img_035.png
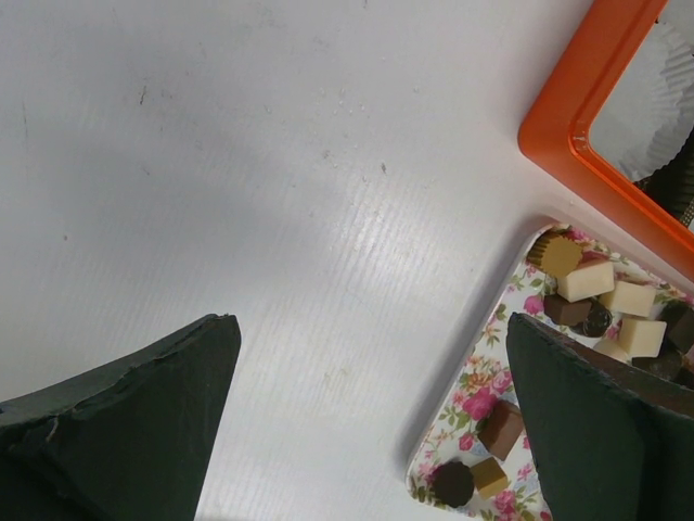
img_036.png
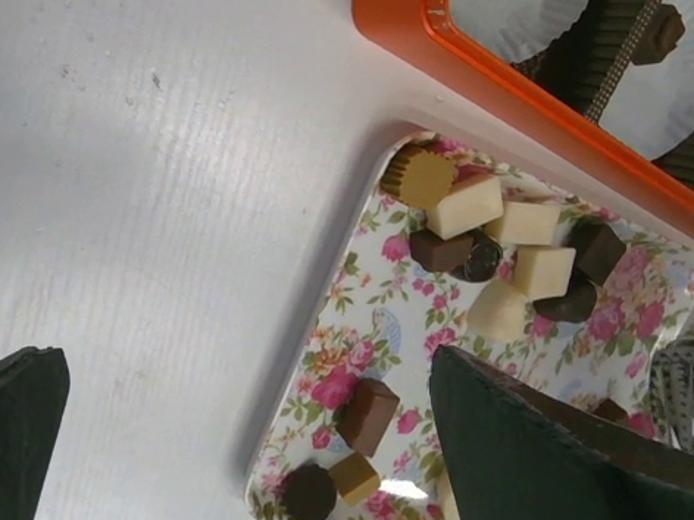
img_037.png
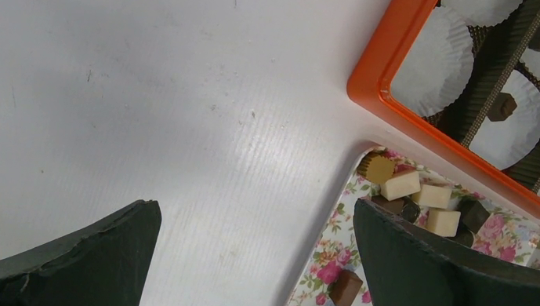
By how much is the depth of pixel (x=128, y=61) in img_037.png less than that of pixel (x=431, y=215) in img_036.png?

5.4 centimetres

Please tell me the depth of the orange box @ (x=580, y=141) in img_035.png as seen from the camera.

23.9 centimetres

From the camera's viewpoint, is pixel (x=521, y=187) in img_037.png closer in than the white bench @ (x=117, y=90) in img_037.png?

Nope

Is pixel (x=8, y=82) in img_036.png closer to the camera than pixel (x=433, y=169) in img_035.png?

Yep

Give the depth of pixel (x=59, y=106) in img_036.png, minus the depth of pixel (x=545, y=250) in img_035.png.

-6.0 centimetres

